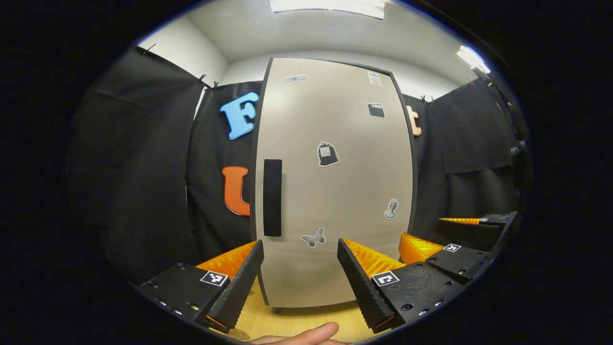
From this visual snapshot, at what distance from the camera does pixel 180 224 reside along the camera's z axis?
1.995ft

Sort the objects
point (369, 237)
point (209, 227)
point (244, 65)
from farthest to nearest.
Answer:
point (244, 65) → point (209, 227) → point (369, 237)

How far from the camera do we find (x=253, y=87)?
817mm

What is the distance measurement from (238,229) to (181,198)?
0.391 metres

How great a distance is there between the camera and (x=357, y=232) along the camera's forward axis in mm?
271

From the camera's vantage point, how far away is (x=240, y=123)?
30.95 inches

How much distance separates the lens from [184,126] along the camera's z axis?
2.122 feet

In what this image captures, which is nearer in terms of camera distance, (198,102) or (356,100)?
(356,100)

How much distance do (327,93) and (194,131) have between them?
87.6cm

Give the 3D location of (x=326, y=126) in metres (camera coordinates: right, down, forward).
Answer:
(0.042, -0.108, 0.288)

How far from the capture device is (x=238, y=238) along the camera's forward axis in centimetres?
70.5

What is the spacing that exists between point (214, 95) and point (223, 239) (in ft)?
3.505

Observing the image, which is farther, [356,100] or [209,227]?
[209,227]

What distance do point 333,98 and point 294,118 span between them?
0.104 metres

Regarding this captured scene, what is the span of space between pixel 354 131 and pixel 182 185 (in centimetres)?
89.2

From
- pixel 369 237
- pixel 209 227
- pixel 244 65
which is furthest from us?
pixel 244 65

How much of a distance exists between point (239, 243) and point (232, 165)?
1.582 ft

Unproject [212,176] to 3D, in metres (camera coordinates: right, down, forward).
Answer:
(-0.515, 0.010, 0.743)

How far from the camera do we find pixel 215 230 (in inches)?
27.88

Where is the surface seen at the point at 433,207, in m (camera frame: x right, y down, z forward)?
(0.825, 0.243, 0.709)

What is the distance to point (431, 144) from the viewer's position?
74.9 centimetres

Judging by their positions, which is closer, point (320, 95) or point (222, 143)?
point (320, 95)

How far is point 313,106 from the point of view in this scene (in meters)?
0.291
